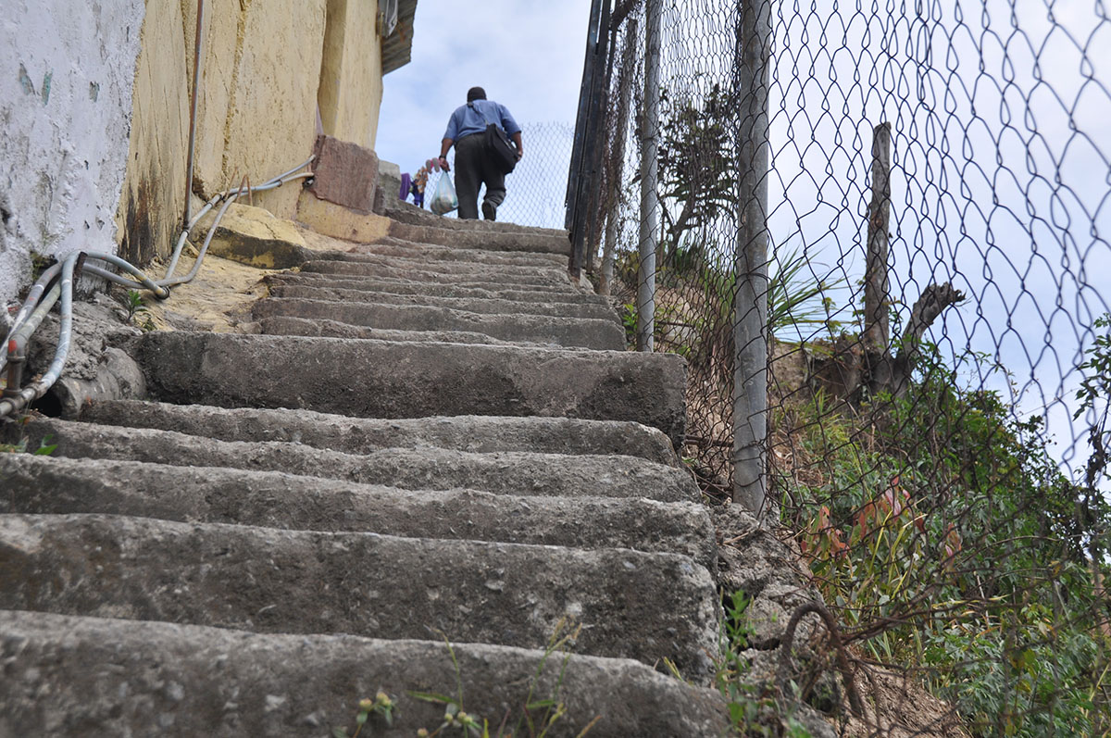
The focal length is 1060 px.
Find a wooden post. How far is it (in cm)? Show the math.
Position in the image: (878, 265)
Edge pixels: (873, 389), (880, 125)
Size in pixels = √((880 − 873)² + (389 − 125)²) = 264 px
Physical size ≈ 114.0 cm
Distance from the camera = focal length × physical size / size in pixels = 1060 × 114.0 / 264 = 457.7 cm
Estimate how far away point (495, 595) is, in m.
3.29
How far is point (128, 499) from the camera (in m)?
3.47
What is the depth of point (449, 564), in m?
3.32
